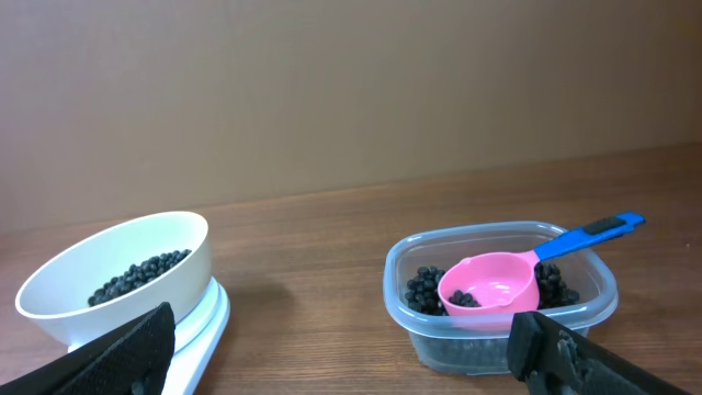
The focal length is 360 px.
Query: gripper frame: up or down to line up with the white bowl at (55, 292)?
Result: Down.
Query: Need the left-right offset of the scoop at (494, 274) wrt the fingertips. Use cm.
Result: Right 11.8cm.
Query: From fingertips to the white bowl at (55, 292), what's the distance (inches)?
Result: 15.0in.
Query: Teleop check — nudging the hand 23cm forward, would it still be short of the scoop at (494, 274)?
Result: No.
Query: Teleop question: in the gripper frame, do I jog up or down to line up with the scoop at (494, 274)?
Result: Down.
